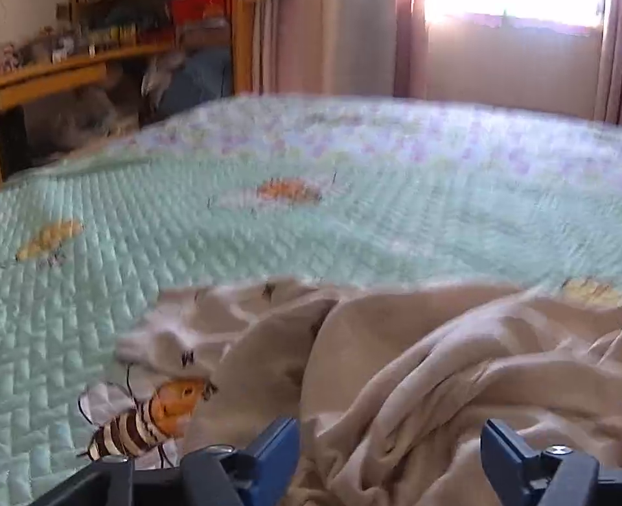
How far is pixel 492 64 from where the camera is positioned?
1.994 meters

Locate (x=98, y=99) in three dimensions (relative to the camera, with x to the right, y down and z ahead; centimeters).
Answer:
(-97.7, -70.5, 196.9)

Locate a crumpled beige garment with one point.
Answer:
(444, 370)

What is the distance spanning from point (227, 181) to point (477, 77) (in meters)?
1.748

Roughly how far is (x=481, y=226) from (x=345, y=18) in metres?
1.836

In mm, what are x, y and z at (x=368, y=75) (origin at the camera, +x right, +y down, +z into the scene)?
(236, -812, 2094)

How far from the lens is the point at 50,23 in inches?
76.63

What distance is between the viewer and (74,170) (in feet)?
2.642

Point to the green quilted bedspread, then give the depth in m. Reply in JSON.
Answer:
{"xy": [68, 305], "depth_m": 0.389}

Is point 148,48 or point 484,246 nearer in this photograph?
point 484,246

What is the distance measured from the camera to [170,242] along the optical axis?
0.493 meters

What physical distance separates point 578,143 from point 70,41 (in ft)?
6.589

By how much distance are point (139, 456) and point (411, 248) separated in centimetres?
31.4

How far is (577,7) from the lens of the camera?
72.75 inches

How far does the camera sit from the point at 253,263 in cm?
43.9

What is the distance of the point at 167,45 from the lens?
1.976 m

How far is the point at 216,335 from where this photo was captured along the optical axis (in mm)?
335

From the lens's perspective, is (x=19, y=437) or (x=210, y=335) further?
(x=210, y=335)

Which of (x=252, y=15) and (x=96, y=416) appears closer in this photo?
(x=96, y=416)
